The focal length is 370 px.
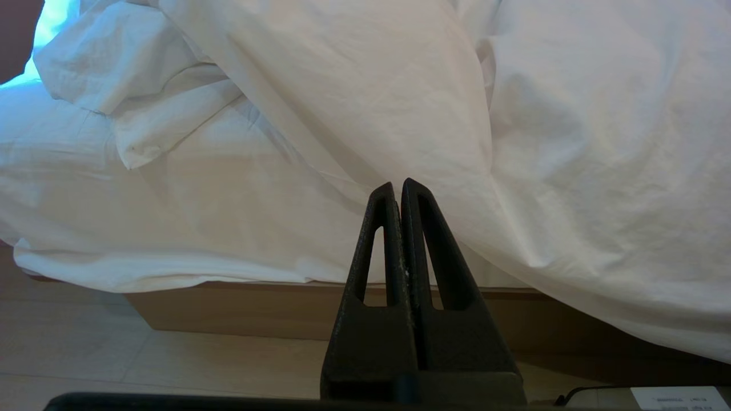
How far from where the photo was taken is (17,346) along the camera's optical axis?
3.019 ft

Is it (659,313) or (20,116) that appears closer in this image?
(659,313)

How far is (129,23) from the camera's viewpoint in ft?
1.627

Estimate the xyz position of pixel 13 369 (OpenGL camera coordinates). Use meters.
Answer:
(-0.854, -0.384, -0.880)

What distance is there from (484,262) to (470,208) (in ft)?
0.581

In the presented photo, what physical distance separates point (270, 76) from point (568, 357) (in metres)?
0.754

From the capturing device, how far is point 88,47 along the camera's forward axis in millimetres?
519

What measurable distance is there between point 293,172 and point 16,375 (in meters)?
0.949

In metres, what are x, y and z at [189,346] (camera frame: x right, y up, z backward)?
(-0.419, -0.321, -0.862)

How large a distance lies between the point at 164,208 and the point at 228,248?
0.111 m

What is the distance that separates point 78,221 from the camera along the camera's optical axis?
0.595 m

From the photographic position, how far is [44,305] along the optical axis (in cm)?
100.1

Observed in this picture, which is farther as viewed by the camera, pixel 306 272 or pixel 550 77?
pixel 306 272

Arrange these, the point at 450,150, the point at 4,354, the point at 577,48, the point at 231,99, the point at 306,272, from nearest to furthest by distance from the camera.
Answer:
the point at 450,150 → the point at 577,48 → the point at 231,99 → the point at 306,272 → the point at 4,354

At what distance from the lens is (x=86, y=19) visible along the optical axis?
0.559 meters

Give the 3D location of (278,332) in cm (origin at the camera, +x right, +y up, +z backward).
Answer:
(-19.6, -27.2, -81.9)

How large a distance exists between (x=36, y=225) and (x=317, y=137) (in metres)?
0.555

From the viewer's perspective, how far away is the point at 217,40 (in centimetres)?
37.1

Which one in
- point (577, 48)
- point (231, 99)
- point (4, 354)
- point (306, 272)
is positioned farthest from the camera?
point (4, 354)

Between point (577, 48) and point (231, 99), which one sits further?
point (231, 99)

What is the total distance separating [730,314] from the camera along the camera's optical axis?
355mm

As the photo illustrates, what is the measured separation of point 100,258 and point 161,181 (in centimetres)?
24.9

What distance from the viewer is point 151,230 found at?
0.579 meters
